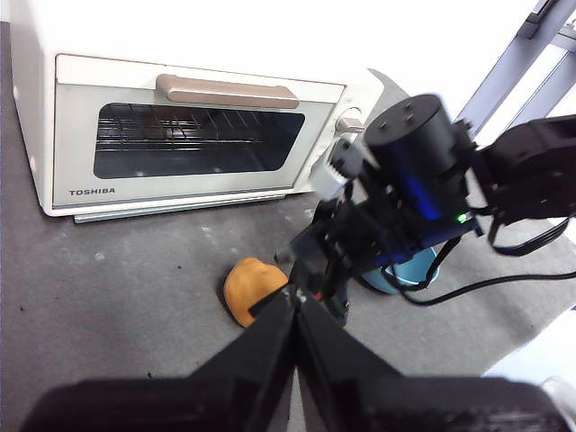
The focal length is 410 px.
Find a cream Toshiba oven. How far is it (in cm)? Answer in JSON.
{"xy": [150, 114], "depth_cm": 37.2}
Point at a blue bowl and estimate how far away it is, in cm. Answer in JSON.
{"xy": [410, 272], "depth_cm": 55.2}
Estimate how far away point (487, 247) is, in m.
0.73
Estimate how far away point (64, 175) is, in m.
0.38
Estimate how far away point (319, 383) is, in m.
0.08
